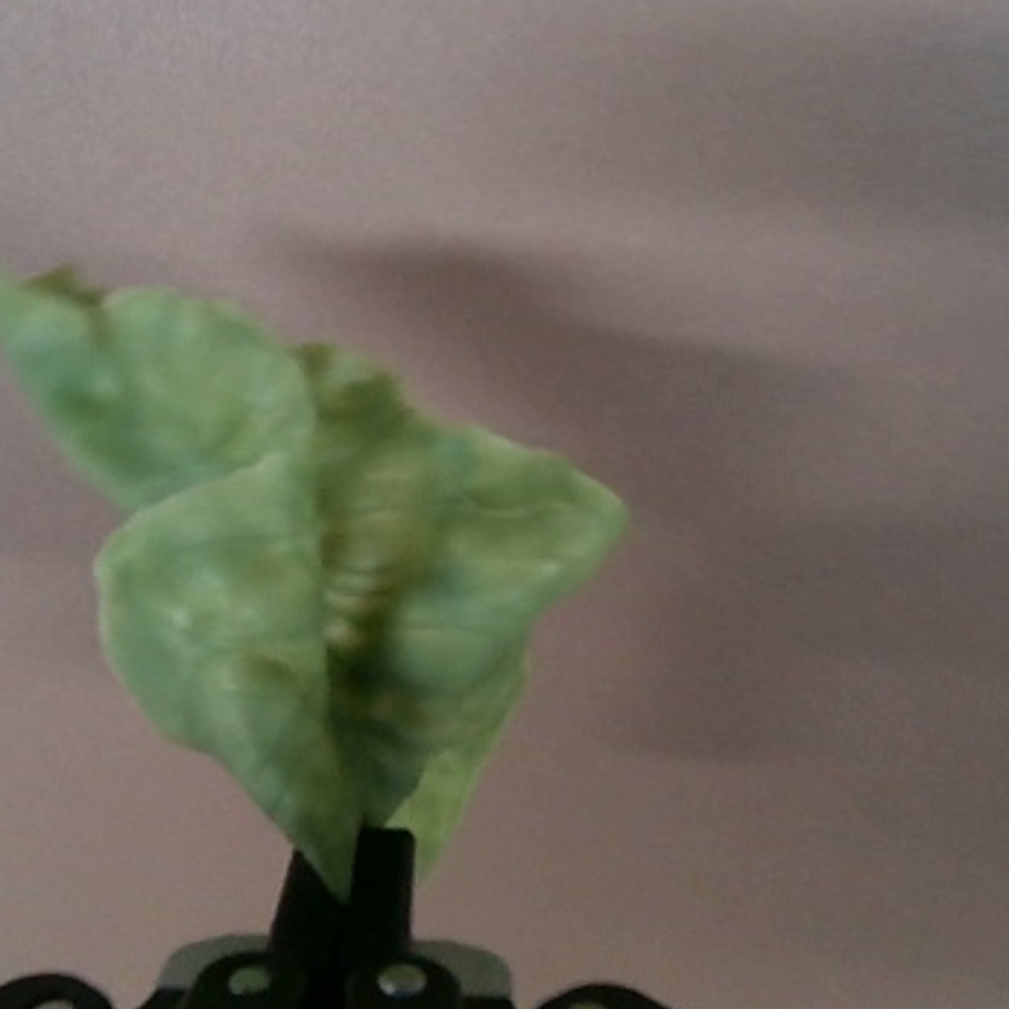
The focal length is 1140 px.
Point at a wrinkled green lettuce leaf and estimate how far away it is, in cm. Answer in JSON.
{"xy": [334, 565], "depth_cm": 14.7}
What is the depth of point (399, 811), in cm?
15.7
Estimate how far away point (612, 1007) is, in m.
0.110
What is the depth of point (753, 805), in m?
0.301
